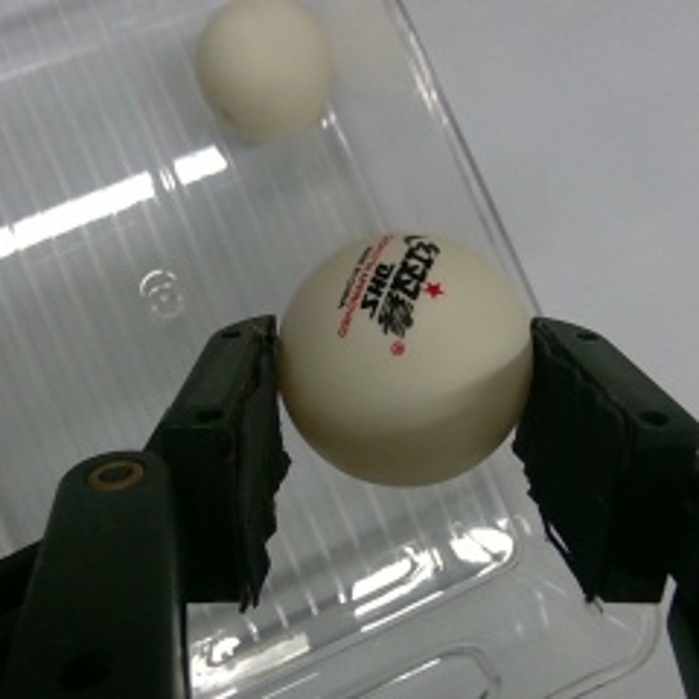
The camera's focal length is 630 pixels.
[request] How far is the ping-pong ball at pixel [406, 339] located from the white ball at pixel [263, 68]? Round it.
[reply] About 11 centimeters
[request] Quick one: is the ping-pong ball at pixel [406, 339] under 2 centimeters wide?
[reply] No
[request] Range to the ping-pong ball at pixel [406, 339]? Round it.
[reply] About 9 centimeters
